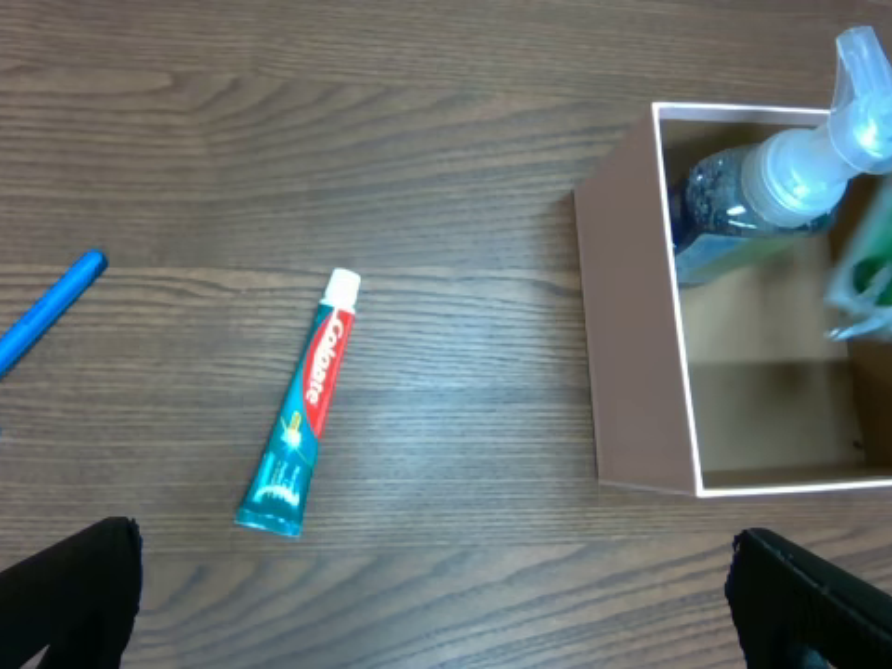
Give the bottle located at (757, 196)'s location relative to the fingertip point as (x, y, z) in m; axes follow the camera with x right, y down, z forward.
=> (0.146, -0.098, 0.177)
in camera coordinates (x right, y down, z forward), what is the position of the tube? use m.
=> (-0.084, 0.082, 0.315)
